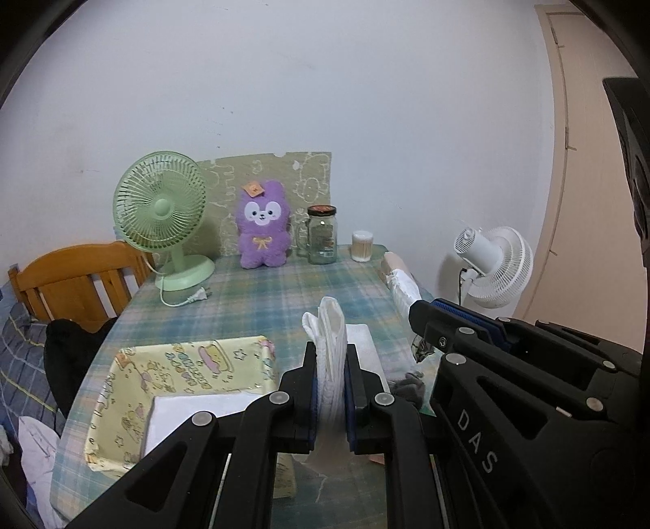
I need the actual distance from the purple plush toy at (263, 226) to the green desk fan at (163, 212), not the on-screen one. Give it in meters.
They're about 0.247 meters apart.
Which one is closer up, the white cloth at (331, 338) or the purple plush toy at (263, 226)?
The closer one is the white cloth.
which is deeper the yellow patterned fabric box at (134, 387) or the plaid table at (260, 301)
The plaid table is deeper.
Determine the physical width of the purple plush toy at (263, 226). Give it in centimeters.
Probably around 13.6 centimeters.
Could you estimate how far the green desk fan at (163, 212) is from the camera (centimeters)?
Somewhere near 39.9 centimeters.
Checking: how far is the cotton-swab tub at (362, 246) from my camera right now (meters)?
I'd estimate 0.636 meters.
